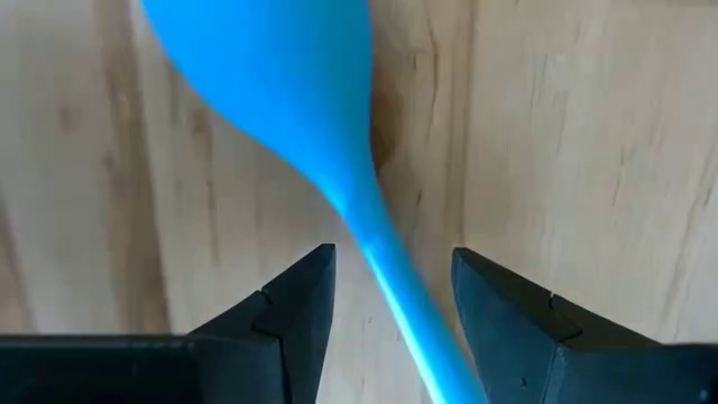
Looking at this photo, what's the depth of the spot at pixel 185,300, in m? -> 0.119m
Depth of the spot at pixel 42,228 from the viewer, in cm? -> 10.9cm
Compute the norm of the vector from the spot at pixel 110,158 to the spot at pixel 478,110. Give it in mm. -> 109mm
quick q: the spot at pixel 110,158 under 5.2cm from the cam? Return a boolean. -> false
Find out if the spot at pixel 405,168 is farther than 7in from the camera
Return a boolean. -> false
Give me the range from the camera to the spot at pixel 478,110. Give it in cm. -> 10.8cm
